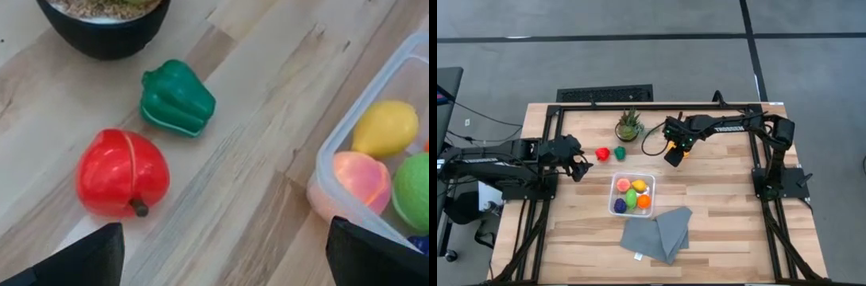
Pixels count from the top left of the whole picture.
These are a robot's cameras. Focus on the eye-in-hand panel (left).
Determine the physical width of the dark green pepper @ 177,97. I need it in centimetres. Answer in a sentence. The dark green pepper @ 177,97 is approximately 5.6 cm in width.
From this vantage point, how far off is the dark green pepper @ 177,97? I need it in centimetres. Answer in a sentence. Measured from the camera, the dark green pepper @ 177,97 is 24.9 cm away.
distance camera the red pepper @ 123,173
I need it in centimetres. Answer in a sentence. The distance between the lens and the red pepper @ 123,173 is 21.2 cm.
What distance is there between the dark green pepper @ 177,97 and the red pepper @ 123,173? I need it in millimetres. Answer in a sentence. A string stretched from the dark green pepper @ 177,97 to the red pepper @ 123,173 would measure 72 mm.
